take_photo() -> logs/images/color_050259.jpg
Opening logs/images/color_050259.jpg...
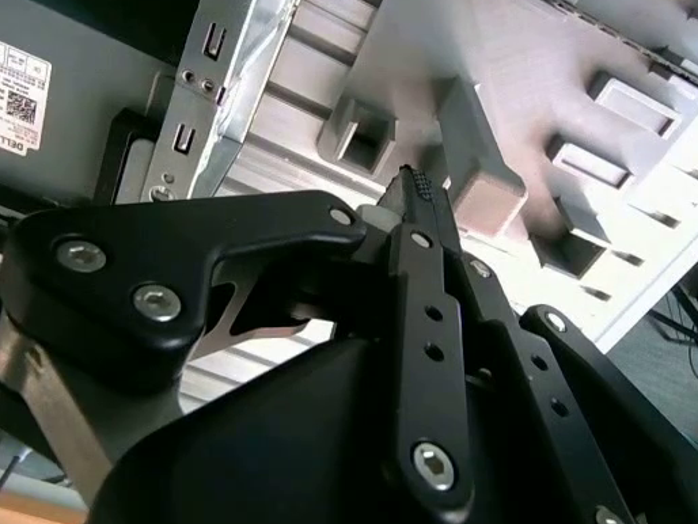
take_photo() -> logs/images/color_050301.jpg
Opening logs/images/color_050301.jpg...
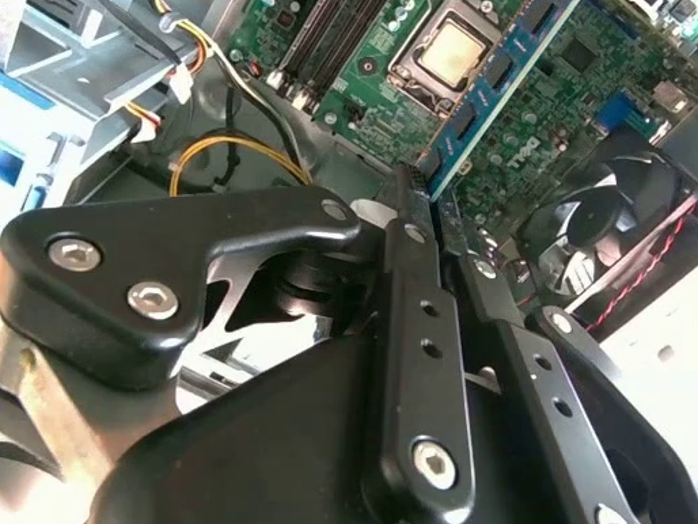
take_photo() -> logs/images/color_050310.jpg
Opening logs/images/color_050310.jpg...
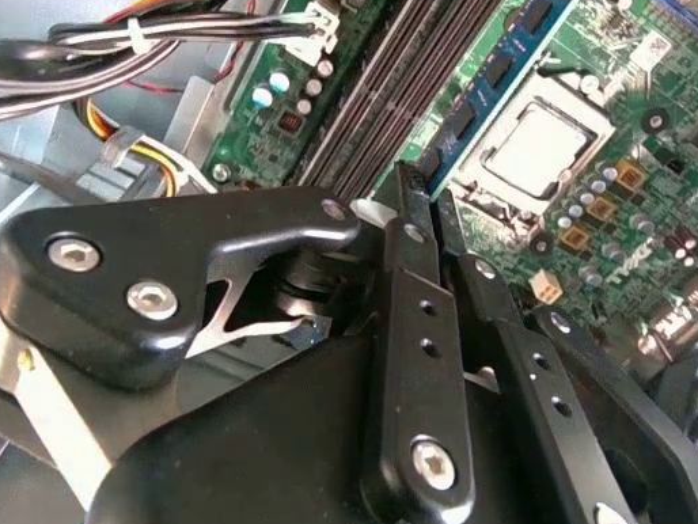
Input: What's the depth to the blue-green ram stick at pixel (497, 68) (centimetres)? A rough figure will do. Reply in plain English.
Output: The distance between the lens and the blue-green ram stick at pixel (497, 68) is 15 cm.
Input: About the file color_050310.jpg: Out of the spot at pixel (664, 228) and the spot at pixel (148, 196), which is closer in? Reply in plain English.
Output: Of the spot at pixel (664, 228) and the spot at pixel (148, 196), the lower depth value goes to the spot at pixel (148, 196).
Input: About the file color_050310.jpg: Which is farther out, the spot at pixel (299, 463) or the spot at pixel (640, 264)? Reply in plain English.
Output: Of the spot at pixel (299, 463) and the spot at pixel (640, 264), the one sitting further away is the spot at pixel (640, 264).
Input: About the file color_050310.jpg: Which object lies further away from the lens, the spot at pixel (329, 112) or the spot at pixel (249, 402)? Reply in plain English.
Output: Between the spot at pixel (329, 112) and the spot at pixel (249, 402), the object deeper in the scene is the spot at pixel (329, 112).
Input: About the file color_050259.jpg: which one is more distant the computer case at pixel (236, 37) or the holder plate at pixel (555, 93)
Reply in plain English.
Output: Given the computer case at pixel (236, 37) and the holder plate at pixel (555, 93), the farther one from the lens is the holder plate.
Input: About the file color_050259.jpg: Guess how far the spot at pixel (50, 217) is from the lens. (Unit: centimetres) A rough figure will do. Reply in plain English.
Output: From the lens, the spot at pixel (50, 217) is about 8 cm away.
